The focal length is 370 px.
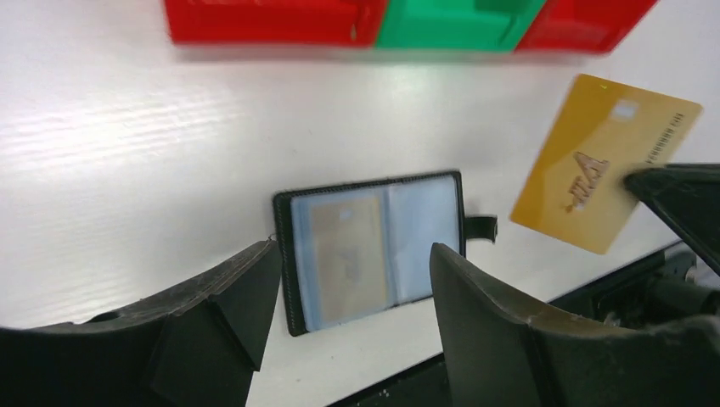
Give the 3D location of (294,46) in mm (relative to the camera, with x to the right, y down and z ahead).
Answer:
(-48, -109, 246)

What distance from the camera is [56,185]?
0.20m

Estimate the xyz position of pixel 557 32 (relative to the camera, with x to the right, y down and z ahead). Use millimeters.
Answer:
(151, -138, 287)

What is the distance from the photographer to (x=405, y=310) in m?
0.31

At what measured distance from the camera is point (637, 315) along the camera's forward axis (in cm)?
42.9

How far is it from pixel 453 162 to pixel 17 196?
28.6 cm

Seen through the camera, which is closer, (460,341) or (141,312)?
(141,312)

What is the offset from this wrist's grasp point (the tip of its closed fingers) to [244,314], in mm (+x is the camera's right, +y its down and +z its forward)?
(-31, 15, -41)

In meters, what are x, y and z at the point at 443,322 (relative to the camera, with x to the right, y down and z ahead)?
(0.026, 0.038, 0.120)

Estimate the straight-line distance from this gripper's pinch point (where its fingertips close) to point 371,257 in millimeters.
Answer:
128

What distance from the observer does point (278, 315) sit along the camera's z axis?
0.855 ft

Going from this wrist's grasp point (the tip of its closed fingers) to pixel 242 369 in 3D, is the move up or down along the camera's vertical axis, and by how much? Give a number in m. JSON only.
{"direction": "down", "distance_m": 0.031}

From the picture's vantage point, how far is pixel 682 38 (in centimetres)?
42.8

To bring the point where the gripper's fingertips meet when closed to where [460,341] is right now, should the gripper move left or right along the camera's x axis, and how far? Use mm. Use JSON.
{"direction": "right", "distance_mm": 31}

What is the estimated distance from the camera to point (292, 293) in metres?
0.26

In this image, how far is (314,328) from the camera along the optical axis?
0.866 feet

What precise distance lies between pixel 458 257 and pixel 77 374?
99mm

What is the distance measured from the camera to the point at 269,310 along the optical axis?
0.14 meters

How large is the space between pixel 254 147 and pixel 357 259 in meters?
0.11

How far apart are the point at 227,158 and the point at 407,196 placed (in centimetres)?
13.4

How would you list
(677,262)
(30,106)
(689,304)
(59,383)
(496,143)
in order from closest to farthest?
(59,383) → (30,106) → (496,143) → (689,304) → (677,262)

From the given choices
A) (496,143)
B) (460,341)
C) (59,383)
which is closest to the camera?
(59,383)

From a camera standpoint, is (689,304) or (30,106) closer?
(30,106)

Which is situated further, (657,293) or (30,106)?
(657,293)

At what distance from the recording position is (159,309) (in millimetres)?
77

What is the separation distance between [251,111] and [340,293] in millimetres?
141

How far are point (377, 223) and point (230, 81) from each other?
13.9 cm
